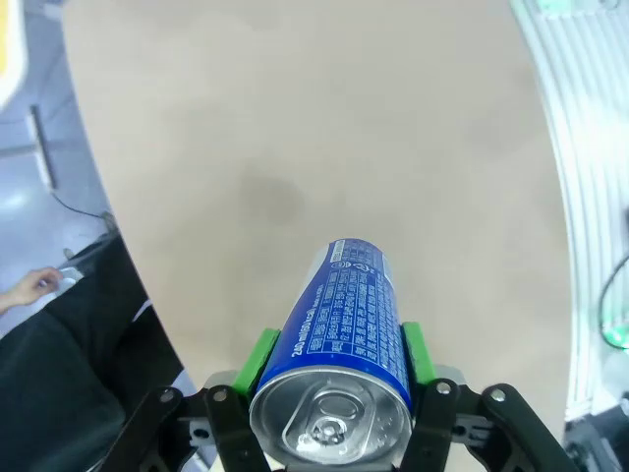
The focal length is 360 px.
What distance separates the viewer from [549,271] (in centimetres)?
39.0

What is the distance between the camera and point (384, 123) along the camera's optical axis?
379mm

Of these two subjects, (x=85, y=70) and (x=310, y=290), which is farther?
(x=85, y=70)

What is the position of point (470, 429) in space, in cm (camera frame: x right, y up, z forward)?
(4.8, -5.7, 9.1)

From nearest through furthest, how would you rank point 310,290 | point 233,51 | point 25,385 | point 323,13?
point 310,290
point 323,13
point 233,51
point 25,385

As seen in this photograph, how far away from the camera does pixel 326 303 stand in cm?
13.1

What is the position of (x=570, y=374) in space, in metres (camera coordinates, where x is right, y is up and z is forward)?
(0.398, -0.204, 0.423)

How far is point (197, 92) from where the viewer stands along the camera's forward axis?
40.4 centimetres

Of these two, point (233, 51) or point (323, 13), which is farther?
point (233, 51)

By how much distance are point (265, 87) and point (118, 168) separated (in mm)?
248

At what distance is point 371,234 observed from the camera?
41.8 cm

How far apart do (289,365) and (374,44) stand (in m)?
0.37

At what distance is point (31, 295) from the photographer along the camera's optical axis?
61.9 centimetres

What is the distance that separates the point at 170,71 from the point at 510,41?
1.387 ft

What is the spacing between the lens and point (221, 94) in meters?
0.40

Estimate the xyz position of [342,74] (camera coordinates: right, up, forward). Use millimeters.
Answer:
(33, 189, 371)

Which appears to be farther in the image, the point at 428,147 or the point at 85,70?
the point at 85,70

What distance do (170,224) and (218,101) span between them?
179 millimetres

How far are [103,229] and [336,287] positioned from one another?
5.682 ft

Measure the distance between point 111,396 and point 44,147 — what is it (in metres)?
1.54

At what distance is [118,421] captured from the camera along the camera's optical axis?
652mm

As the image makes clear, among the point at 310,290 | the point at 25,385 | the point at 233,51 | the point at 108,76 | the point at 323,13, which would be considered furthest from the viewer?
the point at 25,385

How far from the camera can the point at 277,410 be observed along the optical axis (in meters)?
0.10
